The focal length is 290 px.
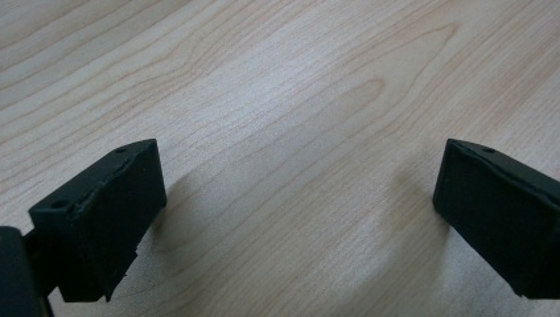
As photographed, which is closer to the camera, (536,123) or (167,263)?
(167,263)

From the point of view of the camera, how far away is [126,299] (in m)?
0.086

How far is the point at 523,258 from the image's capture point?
6.2 centimetres

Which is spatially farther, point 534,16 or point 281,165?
point 534,16

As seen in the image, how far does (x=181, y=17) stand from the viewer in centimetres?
13.0

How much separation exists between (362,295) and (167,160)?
0.261 feet

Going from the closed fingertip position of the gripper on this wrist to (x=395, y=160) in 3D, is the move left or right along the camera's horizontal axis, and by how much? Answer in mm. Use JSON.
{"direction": "right", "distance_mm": 32}

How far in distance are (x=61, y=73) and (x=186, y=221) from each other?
8.4 cm

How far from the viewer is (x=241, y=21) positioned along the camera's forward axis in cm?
12.9

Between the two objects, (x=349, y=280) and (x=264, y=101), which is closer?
(x=349, y=280)

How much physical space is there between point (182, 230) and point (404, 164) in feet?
0.266

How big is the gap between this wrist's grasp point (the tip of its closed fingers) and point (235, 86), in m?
0.042

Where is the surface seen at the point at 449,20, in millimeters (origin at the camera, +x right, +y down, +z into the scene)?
(79, -64, 132)

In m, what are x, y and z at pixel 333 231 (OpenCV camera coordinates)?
(0.018, 0.024, 0.095)

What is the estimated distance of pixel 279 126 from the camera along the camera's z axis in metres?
0.109

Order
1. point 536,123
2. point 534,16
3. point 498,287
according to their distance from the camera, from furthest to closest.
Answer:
point 534,16 → point 536,123 → point 498,287

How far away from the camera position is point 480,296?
87 mm

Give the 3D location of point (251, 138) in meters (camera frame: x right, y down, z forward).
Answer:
(-0.011, -0.008, 0.107)

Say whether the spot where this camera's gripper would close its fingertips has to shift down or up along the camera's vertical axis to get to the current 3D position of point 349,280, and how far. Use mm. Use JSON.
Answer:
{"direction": "down", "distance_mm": 36}

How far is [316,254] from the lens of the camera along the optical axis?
92 millimetres

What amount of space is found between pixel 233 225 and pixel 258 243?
0.034 ft

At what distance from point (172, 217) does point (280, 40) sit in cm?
8.6

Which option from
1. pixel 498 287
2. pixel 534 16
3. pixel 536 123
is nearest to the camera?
pixel 498 287

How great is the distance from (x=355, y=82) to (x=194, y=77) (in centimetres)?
6.6

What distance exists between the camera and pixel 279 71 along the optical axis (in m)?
0.119

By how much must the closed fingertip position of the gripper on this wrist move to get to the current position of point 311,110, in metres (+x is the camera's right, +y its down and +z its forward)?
(0.002, -0.021, 0.001)

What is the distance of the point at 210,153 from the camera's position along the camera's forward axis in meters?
0.105
